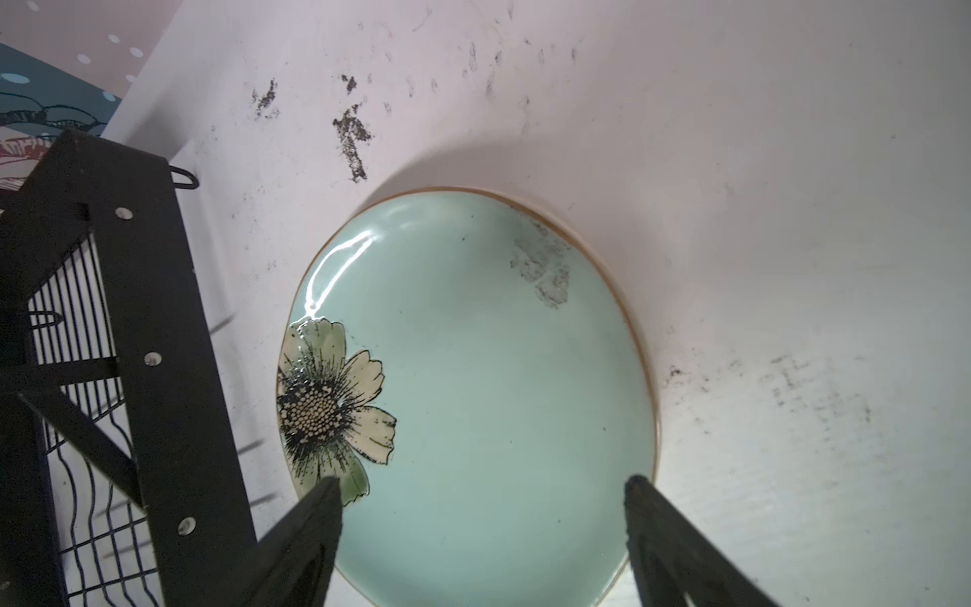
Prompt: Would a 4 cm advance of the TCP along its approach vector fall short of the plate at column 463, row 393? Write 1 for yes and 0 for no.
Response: 1

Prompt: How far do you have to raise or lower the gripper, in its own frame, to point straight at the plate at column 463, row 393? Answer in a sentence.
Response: The TCP, moving up or down in gripper coordinates to center on the plate at column 463, row 393, needs to go 3.1 cm down.

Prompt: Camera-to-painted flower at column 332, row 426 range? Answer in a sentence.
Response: The camera is 20.0 cm from the painted flower at column 332, row 426.

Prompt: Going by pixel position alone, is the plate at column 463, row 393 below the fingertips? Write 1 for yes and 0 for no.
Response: 0.

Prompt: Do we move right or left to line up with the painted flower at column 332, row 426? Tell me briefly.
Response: Hmm, left.

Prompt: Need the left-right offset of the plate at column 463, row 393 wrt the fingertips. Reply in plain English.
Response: 0.9 cm to the left to line up with the plate at column 463, row 393.

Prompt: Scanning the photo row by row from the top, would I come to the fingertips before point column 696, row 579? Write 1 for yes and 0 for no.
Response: 1.

